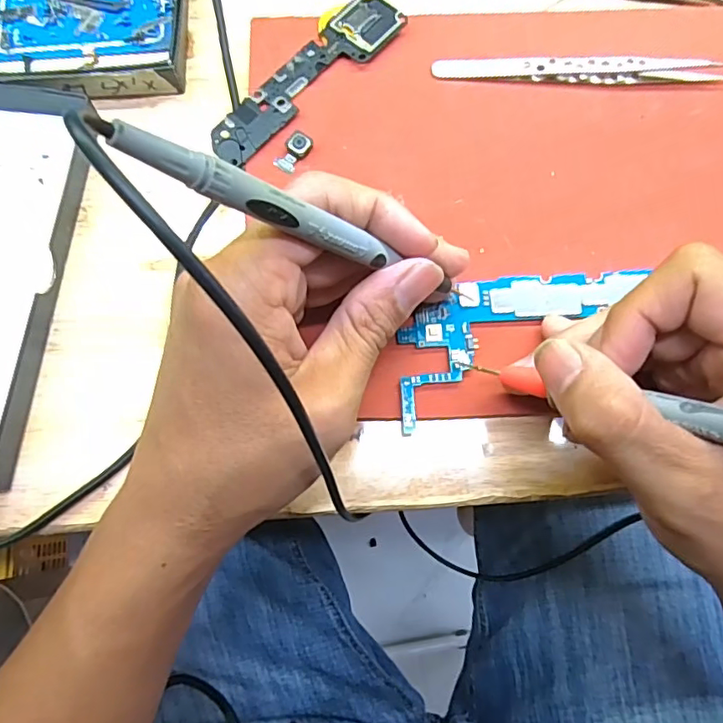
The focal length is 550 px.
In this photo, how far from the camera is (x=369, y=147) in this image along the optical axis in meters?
0.25

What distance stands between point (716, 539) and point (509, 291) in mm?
115

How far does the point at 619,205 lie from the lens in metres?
0.24

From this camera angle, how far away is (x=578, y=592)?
337 mm

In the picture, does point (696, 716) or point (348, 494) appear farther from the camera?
point (696, 716)

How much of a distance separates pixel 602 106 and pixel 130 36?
0.23 meters

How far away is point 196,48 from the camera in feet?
0.90

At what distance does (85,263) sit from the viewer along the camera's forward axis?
257 mm

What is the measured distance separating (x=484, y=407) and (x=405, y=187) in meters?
0.10

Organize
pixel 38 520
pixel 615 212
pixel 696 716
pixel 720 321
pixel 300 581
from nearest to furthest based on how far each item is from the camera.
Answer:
1. pixel 720 321
2. pixel 38 520
3. pixel 615 212
4. pixel 696 716
5. pixel 300 581

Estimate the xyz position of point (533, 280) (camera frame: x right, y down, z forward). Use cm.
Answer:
(7.2, -3.4, 23.3)

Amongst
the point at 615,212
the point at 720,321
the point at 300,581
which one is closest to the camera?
the point at 720,321

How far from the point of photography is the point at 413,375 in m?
0.22

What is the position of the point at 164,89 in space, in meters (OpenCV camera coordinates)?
(-0.093, -0.129, 0.263)

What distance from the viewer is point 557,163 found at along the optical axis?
9.75 inches

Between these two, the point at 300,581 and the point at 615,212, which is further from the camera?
the point at 300,581

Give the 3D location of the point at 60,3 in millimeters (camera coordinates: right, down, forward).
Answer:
(-148, -177, 273)

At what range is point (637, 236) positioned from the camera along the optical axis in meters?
0.24

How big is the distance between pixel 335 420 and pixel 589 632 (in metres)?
0.26

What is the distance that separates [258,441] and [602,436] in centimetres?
9.9

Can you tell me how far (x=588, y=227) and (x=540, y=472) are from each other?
0.353ft

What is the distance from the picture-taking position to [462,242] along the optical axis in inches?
9.42
